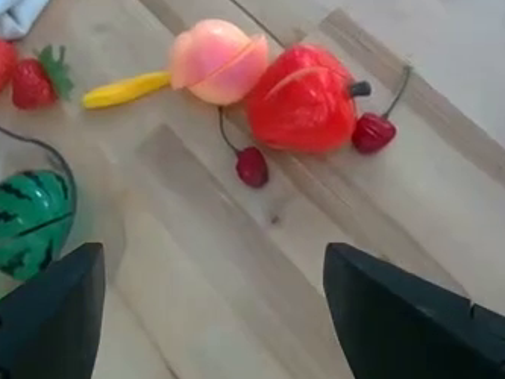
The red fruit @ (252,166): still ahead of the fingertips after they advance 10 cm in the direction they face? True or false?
true
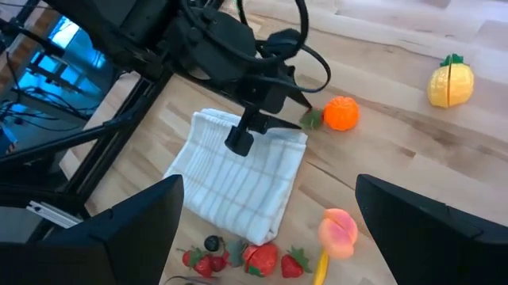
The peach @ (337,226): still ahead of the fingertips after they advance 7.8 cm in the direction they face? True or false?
true
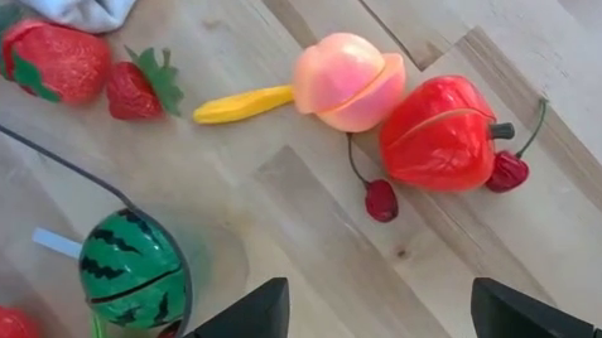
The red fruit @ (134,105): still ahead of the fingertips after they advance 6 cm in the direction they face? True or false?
true
